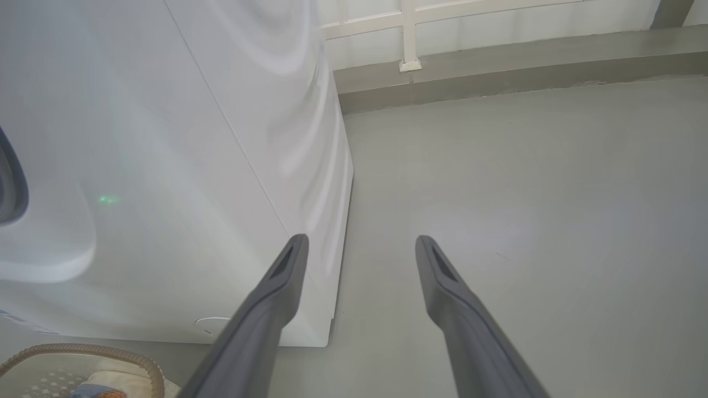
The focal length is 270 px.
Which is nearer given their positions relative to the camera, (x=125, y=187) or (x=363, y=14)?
(x=125, y=187)

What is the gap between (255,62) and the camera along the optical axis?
22.3 centimetres

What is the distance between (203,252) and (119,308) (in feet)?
0.74

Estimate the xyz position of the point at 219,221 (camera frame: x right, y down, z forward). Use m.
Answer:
(-0.088, 0.016, 0.176)

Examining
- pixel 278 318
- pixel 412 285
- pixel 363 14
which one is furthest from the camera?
pixel 363 14

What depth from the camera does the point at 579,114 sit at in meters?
0.65

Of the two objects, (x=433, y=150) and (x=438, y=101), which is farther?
(x=438, y=101)

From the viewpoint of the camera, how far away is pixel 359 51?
0.89 metres

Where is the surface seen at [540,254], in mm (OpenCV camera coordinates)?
(293, 90, 421)

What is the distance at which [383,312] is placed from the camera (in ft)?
1.34

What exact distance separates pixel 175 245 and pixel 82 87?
123 millimetres

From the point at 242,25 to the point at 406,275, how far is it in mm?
396

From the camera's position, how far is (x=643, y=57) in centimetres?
66.7

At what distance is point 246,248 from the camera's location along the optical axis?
0.20m

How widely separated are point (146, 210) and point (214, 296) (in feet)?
0.41

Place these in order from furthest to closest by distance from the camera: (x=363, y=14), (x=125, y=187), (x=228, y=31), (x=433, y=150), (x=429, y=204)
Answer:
(x=363, y=14)
(x=433, y=150)
(x=429, y=204)
(x=228, y=31)
(x=125, y=187)

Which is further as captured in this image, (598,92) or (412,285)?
(598,92)

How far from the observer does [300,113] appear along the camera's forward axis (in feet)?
1.06

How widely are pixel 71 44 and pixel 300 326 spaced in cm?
29.5

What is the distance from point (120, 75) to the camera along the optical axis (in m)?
0.11

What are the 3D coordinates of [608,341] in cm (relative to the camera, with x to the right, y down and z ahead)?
(31.4, 17.9, 31.7)

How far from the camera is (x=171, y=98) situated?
139 millimetres

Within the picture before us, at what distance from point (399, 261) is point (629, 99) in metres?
0.73
